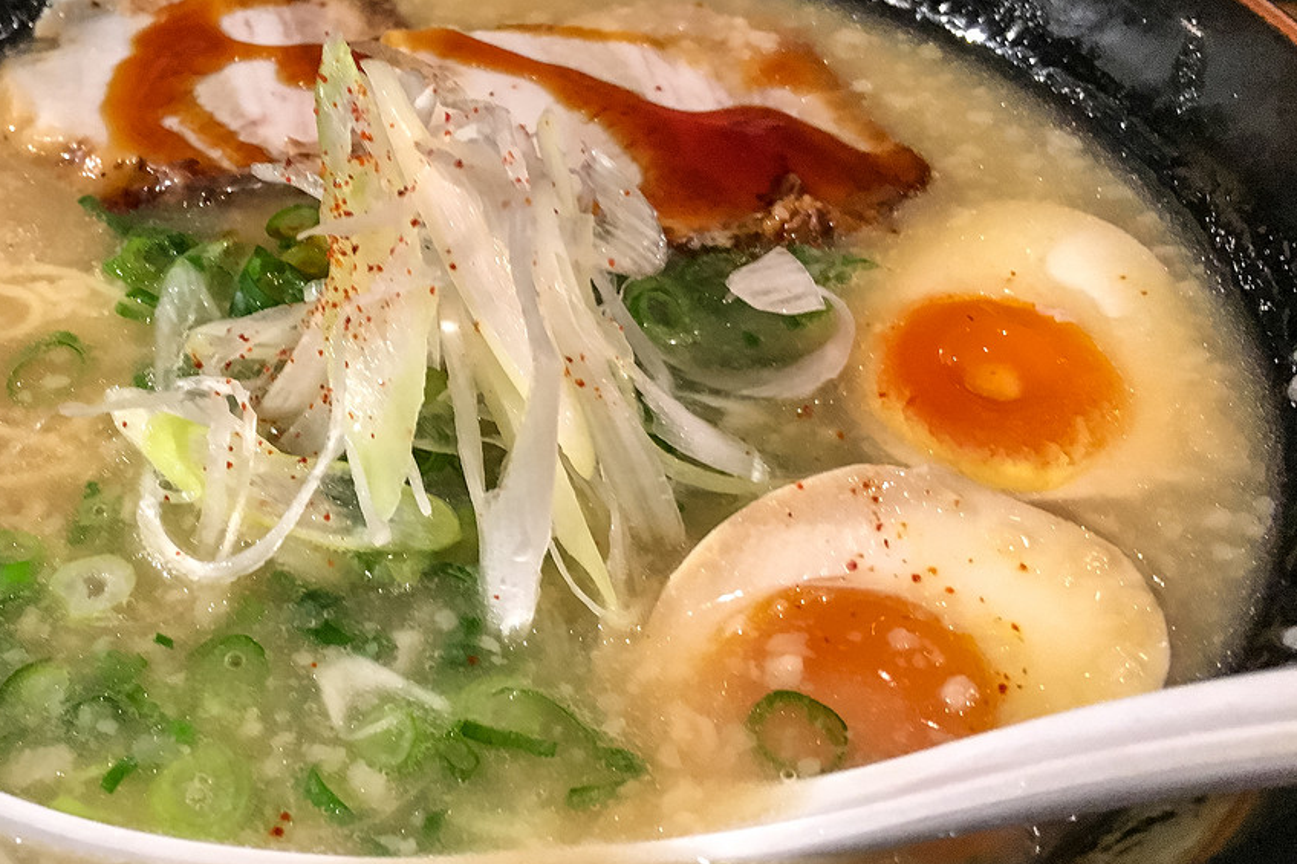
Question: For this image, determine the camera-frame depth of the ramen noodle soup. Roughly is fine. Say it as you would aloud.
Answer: one hundred sixty-three millimetres

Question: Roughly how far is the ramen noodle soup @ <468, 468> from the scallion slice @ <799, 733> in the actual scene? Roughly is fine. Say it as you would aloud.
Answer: forty-four millimetres

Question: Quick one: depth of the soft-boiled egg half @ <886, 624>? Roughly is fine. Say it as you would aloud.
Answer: one hundred fifty-eight millimetres

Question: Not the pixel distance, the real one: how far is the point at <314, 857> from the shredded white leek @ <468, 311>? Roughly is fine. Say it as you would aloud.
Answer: fifty-eight millimetres

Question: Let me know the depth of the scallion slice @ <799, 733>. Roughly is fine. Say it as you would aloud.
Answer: one hundred fifty-three millimetres

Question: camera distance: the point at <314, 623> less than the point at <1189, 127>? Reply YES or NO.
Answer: YES

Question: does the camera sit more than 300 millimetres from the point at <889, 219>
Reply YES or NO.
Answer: NO

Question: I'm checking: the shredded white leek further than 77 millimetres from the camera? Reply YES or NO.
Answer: YES

